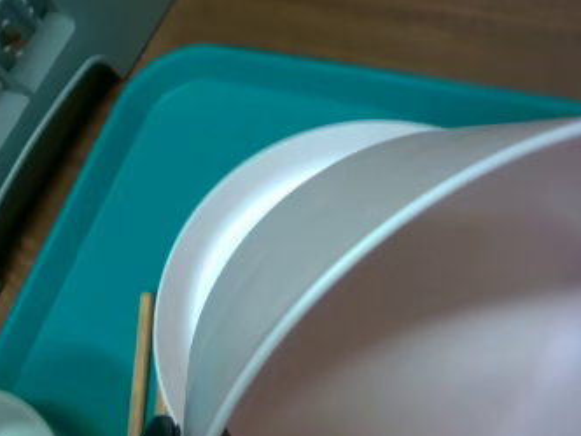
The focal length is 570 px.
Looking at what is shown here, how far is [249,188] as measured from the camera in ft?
0.959

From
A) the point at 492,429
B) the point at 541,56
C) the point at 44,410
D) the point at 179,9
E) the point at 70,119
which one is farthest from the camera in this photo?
the point at 179,9

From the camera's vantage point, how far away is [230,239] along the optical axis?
29.0 centimetres

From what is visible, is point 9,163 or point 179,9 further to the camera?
point 179,9

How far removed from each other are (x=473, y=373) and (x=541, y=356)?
0.054 feet

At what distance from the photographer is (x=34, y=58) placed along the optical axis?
304 millimetres

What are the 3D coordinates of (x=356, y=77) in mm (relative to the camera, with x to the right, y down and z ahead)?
(32, -73, 310)

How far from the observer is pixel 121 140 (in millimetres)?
338

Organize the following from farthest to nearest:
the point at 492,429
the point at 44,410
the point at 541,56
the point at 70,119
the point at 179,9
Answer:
the point at 179,9 → the point at 70,119 → the point at 541,56 → the point at 44,410 → the point at 492,429

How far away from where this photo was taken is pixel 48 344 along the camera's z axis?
301 millimetres

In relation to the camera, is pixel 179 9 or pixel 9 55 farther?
pixel 179 9

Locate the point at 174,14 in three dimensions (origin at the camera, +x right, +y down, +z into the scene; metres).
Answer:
(-0.078, -0.136, 0.377)

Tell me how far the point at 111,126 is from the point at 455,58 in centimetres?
19.5

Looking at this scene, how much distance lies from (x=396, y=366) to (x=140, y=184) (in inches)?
8.52

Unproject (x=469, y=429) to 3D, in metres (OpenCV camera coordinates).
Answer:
(0.045, 0.054, 0.152)

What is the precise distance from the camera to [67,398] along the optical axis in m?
0.286

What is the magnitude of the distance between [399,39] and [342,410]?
0.236m

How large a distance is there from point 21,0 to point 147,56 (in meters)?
0.096

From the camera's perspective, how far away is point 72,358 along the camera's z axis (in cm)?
29.5

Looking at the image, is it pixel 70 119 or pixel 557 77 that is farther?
pixel 70 119

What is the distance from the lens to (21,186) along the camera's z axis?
12.73 inches

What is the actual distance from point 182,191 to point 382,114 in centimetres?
11.5

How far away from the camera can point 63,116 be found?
33.3 centimetres
